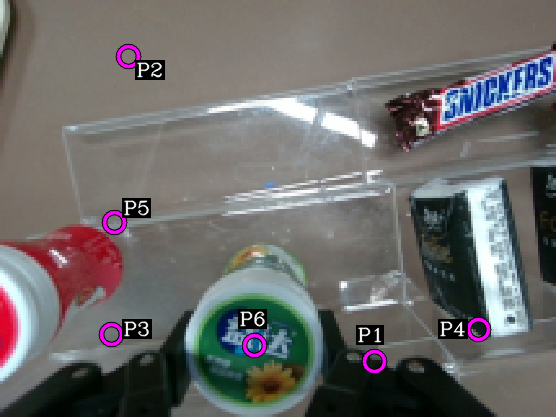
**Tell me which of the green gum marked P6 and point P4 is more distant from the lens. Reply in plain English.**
I think point P4.

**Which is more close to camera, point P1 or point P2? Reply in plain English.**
Point P1 is closer.

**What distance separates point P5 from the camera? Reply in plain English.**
Maybe 289 mm.

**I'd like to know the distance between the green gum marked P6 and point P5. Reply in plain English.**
Just about 217 mm.

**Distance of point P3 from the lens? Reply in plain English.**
Roughly 292 mm.

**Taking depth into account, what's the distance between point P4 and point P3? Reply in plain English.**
Close to 283 mm.

